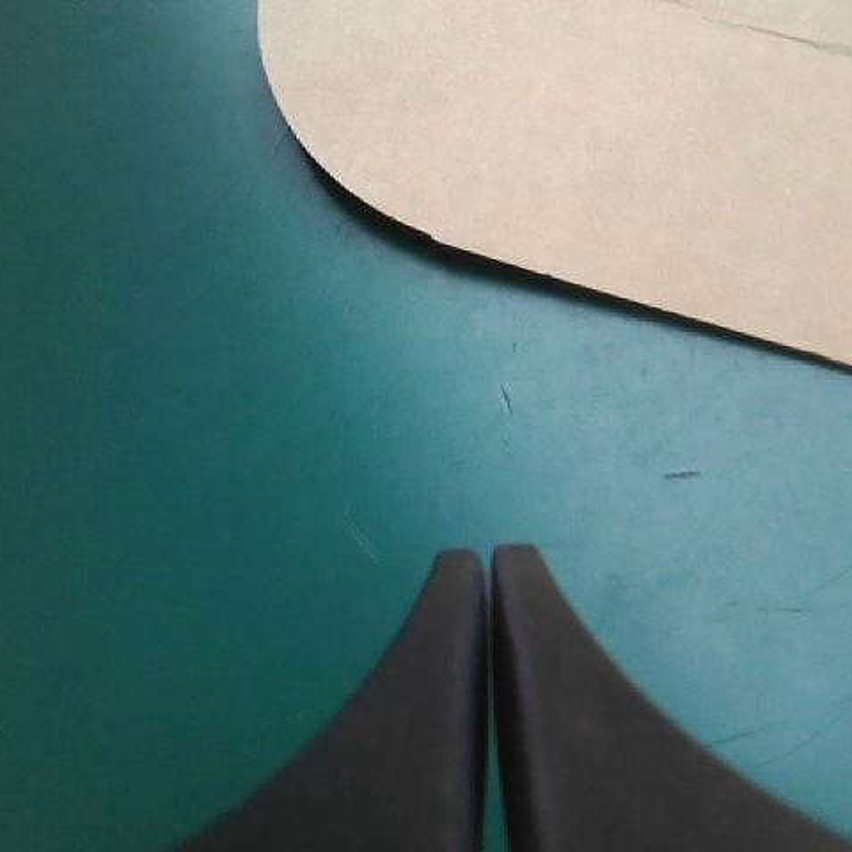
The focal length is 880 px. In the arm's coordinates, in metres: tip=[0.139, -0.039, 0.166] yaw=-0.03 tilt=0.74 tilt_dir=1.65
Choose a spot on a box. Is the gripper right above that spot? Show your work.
Box: pixel (714, 158)
Where the gripper would land: (529, 662)
Gap right in the picture ≈ 0.060 m
Gap up in the picture ≈ 0.137 m
Picture right, in the arm's axes = (cos(yaw), sin(yaw)) = (cos(-0.03), sin(-0.03)) = (1.000, -0.030)
Picture up, in the arm's axes = (-sin(yaw), cos(yaw)) = (0.030, 1.000)
Move = gap right × picture right + gap up × picture up = 0.060 × (1.000, -0.030) + 0.137 × (0.030, 1.000) = (0.064, 0.135) m
Goal = tip + move = (0.139, -0.039) + (0.064, 0.135) = (0.203, 0.096) m
Distance to move = √(0.064² + 0.135²) = 0.149 m
Lined up (within 0.02 m)? 0.149 ≥ 0.02, so no
